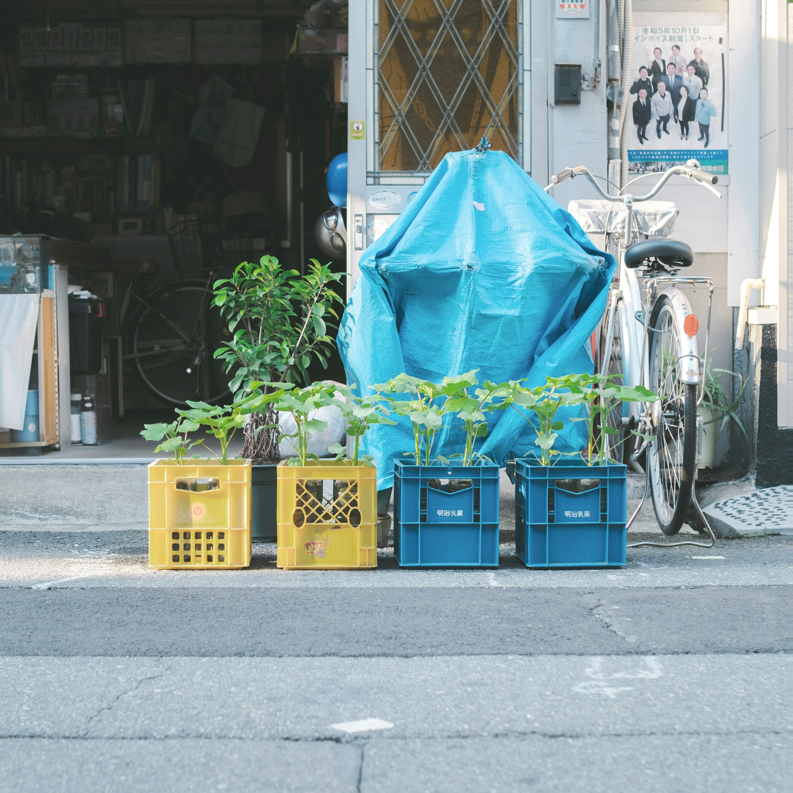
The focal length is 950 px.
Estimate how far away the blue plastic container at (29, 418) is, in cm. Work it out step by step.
Endpoints: (29, 389), (29, 441)
True size ≈ 37.0 cm
Apparent size = 441 - 389 = 52 px
Depth = focal length × true size / apparent size = 950 × 37.0 / 52 = 676.0 cm
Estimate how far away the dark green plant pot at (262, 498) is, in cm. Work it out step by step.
Endpoints: (264, 464), (264, 541)
True size ≈ 38.8 cm
Apparent size = 541 - 464 = 77 px
Depth = focal length × true size / apparent size = 950 × 38.8 / 77 = 478.7 cm
